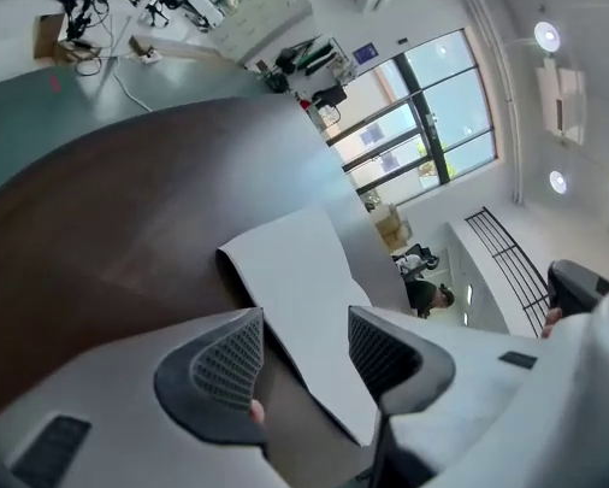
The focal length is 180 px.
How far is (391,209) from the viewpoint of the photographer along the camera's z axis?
13.173 feet

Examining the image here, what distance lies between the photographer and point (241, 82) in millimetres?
1980

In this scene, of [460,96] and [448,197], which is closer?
[460,96]

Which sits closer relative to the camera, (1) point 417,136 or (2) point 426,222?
(1) point 417,136

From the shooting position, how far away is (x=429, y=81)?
2542mm

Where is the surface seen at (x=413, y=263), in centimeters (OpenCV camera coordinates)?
(169.4, 33.4, 260.0)

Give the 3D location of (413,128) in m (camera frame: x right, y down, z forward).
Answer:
(2.606, -2.697, 3.390)

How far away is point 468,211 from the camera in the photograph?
4.341 meters

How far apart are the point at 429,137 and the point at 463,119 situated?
110.3 centimetres

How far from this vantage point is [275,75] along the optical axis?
2.594 metres

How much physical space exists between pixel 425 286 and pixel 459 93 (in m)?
4.564

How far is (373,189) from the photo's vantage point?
469.5cm

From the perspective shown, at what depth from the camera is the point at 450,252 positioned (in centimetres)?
552.6

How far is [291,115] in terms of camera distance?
43.1 cm

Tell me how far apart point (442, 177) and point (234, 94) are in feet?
17.265

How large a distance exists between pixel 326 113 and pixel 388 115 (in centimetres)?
147.4

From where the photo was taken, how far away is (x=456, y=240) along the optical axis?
14.812 feet

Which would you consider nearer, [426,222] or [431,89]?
[431,89]

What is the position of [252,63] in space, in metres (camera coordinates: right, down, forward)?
(-1.104, -3.590, 2.556)

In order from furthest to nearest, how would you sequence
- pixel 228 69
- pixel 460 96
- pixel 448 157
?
pixel 448 157
pixel 460 96
pixel 228 69

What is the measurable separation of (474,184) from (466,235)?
57.83 inches

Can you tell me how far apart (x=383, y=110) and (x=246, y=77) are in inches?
116.99

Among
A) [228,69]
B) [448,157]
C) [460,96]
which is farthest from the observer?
[448,157]
